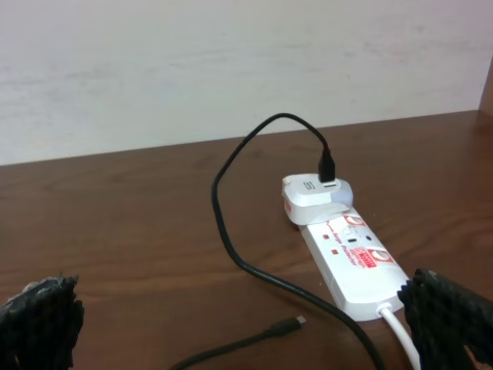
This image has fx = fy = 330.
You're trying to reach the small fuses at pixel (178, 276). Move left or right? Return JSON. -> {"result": null}
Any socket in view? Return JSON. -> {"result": true}
